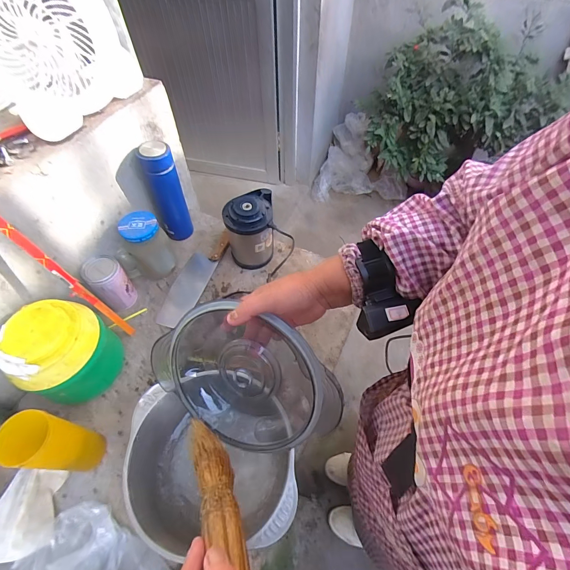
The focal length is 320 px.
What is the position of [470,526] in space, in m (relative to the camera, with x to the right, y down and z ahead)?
(0.107, 0.139, 0.183)

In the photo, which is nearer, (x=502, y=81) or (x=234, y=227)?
(x=234, y=227)

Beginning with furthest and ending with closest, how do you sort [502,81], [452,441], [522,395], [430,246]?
[502,81] > [430,246] > [452,441] > [522,395]

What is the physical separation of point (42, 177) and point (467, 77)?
1484 millimetres

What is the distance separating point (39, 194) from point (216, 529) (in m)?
0.53

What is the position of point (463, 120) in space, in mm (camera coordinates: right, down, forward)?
(640, -590, 1132)

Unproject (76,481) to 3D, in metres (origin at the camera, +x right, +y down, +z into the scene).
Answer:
(-0.342, 0.322, 0.519)

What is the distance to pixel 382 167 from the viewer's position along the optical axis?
1.93 meters

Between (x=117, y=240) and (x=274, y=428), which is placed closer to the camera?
(x=274, y=428)

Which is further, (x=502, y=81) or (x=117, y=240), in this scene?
(x=502, y=81)

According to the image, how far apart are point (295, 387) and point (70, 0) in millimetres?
771

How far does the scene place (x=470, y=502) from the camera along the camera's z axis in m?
0.18

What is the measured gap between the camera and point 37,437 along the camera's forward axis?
0.41 metres

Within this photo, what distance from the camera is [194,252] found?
78.3 cm

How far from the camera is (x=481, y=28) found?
1.06 m

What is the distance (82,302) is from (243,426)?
0.35 m

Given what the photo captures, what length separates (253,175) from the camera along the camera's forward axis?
1.91 m

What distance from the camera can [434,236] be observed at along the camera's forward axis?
0.33 metres

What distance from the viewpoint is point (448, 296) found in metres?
0.24

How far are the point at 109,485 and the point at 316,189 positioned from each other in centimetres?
171.6

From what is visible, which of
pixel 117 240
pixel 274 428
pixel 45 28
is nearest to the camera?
pixel 274 428

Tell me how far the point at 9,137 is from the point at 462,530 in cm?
72.2

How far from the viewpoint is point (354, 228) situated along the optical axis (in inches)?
67.03
